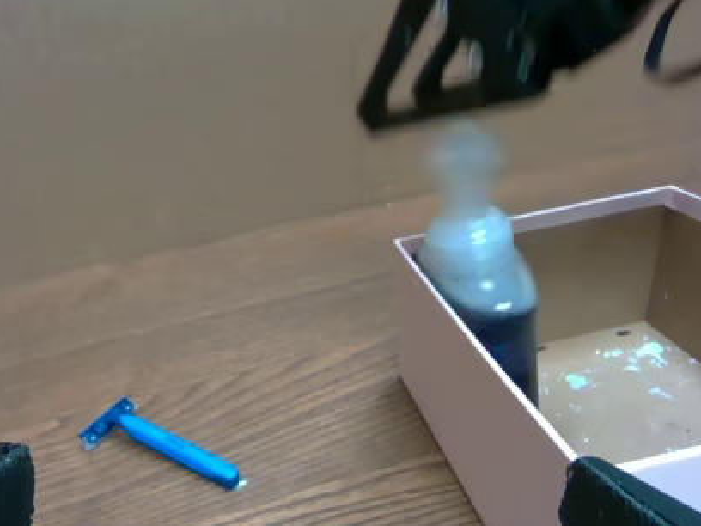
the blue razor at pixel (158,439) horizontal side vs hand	Left.
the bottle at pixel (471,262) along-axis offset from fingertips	18.6cm.
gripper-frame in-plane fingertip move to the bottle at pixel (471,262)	Right 8.9cm, down 4.3cm.
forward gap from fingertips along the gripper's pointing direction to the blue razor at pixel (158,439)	18.9cm.
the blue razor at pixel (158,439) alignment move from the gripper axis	Left 8.2cm, down 16.2cm.
